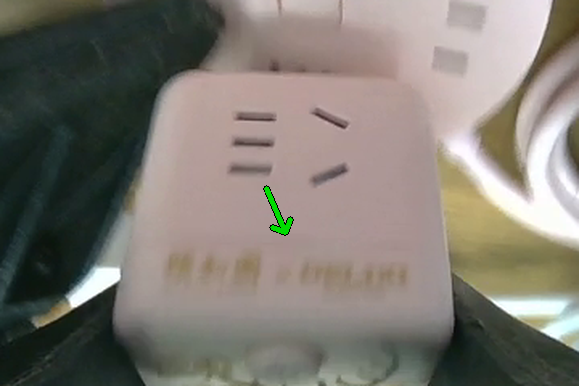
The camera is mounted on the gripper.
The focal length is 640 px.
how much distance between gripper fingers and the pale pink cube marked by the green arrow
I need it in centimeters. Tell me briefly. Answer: approx 4.0 centimetres
